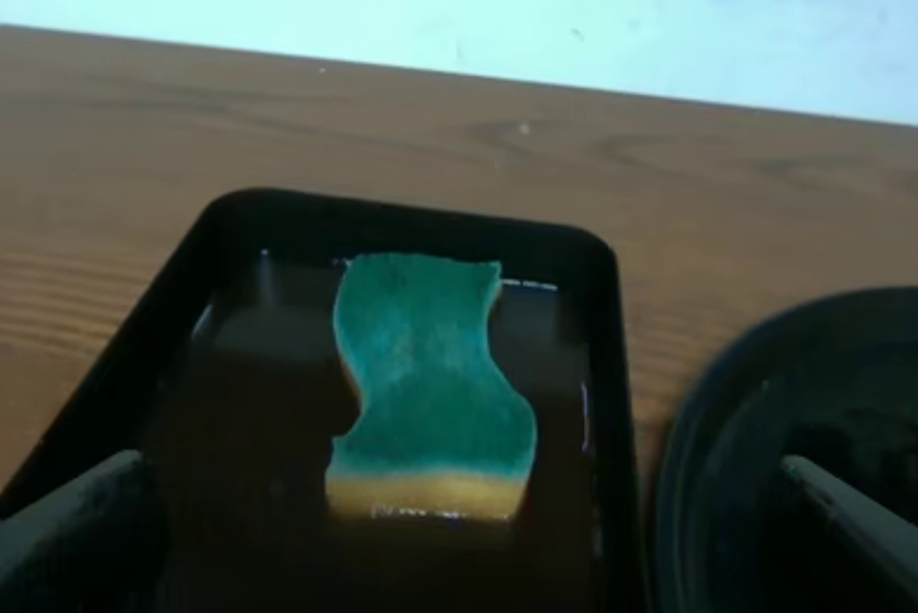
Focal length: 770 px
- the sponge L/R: left
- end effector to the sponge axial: 0.173 metres
